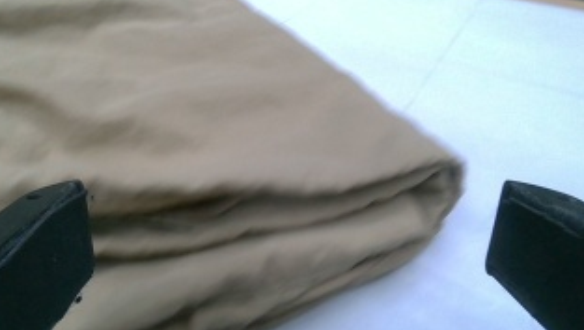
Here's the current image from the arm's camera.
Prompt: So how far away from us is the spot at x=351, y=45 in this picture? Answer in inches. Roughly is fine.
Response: The estimated depth of the spot at x=351, y=45 from the camera is 11 in.

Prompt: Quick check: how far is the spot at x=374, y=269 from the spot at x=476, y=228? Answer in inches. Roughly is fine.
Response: The distance from the spot at x=374, y=269 to the spot at x=476, y=228 is 2 in.

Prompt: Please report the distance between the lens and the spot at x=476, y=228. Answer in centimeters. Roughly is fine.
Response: The z-distance from the camera to the spot at x=476, y=228 is 17 cm.

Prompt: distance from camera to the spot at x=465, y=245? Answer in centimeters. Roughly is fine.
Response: The spot at x=465, y=245 has a depth from the camera of 16 cm.

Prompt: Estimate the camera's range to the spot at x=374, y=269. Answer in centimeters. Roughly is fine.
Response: The camera is separated from the spot at x=374, y=269 by 14 cm.

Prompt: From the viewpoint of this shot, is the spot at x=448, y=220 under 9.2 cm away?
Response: No

